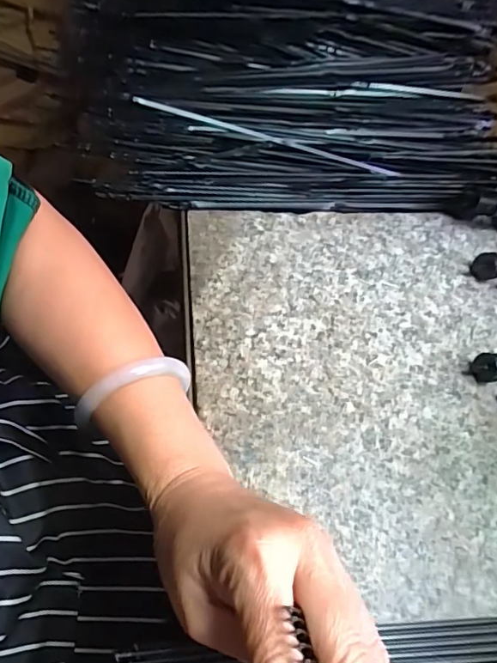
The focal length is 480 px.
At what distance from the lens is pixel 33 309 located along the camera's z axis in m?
0.251

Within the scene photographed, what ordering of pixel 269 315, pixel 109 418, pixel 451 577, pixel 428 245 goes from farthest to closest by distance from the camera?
pixel 428 245
pixel 269 315
pixel 451 577
pixel 109 418

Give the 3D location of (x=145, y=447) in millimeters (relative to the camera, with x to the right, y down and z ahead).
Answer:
(-52, 59, 227)

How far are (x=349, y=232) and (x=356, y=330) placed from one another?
87 millimetres

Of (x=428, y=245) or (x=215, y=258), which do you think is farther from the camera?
(x=428, y=245)

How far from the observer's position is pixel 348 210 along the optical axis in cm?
41.8

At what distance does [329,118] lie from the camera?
17.72 inches

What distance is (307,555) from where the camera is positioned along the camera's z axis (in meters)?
0.171

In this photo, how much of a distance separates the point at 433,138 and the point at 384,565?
340 mm

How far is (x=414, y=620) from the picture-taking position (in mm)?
267

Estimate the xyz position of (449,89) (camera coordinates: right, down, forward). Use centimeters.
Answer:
(15.6, -19.3, 46.8)

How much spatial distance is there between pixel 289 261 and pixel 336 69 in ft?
0.626

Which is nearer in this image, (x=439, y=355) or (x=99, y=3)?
(x=439, y=355)

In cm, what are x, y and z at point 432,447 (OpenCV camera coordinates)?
(11.0, 7.7, 32.4)

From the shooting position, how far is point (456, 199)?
0.431 m

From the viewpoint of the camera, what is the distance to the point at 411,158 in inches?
17.22

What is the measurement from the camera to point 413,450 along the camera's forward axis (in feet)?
1.050

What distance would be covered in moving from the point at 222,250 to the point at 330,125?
6.08 inches

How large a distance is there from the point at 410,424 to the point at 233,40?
0.362 meters

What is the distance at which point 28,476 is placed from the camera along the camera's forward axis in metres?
0.367

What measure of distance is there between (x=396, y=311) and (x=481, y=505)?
138 millimetres

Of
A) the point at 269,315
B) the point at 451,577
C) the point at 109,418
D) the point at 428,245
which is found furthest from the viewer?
the point at 428,245

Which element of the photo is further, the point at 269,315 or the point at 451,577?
the point at 269,315
